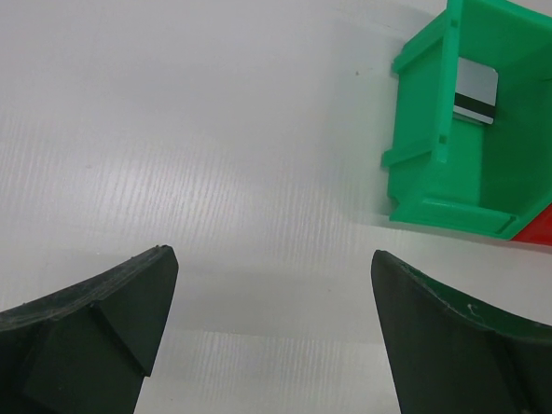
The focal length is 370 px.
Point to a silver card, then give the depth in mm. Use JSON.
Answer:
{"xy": [476, 91], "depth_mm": 336}

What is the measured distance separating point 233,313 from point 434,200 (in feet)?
0.599

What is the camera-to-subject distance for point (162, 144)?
0.284 meters

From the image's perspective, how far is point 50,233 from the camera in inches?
10.25

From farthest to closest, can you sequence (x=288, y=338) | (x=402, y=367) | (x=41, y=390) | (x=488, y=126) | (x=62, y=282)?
(x=488, y=126) > (x=288, y=338) > (x=62, y=282) > (x=402, y=367) > (x=41, y=390)

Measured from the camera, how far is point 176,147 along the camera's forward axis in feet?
0.939

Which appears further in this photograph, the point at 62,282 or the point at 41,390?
the point at 62,282

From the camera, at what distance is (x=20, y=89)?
26.4cm

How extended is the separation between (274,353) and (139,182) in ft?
0.561

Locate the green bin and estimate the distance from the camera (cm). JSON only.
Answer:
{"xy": [438, 173], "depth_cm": 26.0}

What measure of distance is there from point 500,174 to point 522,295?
13.0cm

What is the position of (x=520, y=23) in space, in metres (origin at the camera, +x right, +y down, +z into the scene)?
(0.196, -0.147, 0.288)

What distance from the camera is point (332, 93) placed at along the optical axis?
1.058ft

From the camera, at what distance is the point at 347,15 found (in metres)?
0.333

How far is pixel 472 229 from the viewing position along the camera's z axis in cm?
31.4

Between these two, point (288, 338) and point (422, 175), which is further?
point (288, 338)

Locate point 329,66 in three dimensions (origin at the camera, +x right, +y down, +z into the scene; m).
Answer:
(0.048, -0.124, 0.324)

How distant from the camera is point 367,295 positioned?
31.5cm

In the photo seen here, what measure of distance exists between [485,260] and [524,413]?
33.6 cm
